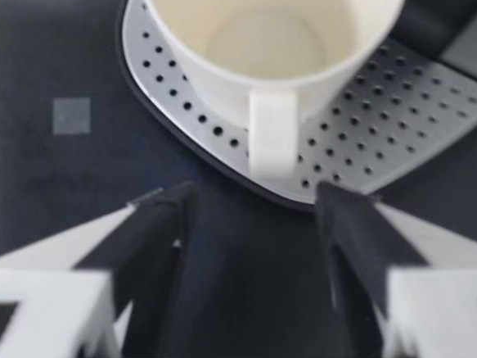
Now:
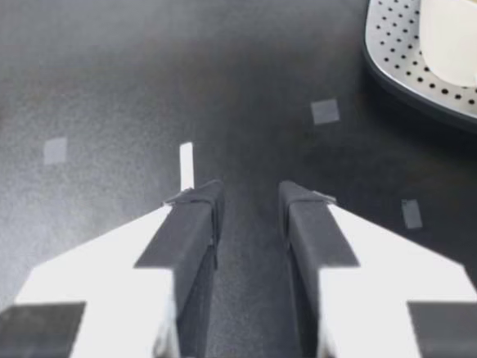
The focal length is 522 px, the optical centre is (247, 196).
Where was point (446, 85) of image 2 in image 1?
[220, 121]
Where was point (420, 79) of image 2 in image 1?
[187, 105]
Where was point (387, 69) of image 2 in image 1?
[144, 80]
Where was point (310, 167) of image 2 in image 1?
[36, 201]
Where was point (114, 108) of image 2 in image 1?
out of view
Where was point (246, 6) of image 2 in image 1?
out of view
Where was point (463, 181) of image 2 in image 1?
[236, 247]
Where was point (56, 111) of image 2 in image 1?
out of view
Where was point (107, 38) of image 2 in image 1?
out of view
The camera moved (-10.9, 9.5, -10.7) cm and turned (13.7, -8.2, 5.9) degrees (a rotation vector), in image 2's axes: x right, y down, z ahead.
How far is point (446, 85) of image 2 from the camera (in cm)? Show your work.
Match in image 1: (220, 121)
Lens distortion: small
With the camera's turn undone = (220, 121) rotated by (-13.7, 8.2, -5.9) degrees = (294, 246)
Disparity in y = 246 - 85 = 161 px
Pixels from centre = 246 - 196 = 50 px
Depth = (focal length · move down - pixels from centre · move ahead) / disparity = (522 · 9.5 - 50 · (-10.7)) / 161 = (4959 - (-535)) / 161 = 5494 / 161 = 34.1 cm
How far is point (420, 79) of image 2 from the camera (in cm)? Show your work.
Match in image 1: (187, 105)
Lens distortion: small
With the camera's turn undone = (187, 105) rotated by (-13.7, 8.2, -5.9) degrees = (260, 234)
Disparity in x = 260 - 420 = -160 px
Pixels from centre = 260 - 247 = 13 px
Depth = (focal length · move right - pixels from centre · move ahead) / disparity = (522 · (-10.9) - 13 · (-10.7)) / (-160) = (-5689.8 - (-139.1)) / (-160) = -5550.7 / (-160) = 34.7 cm
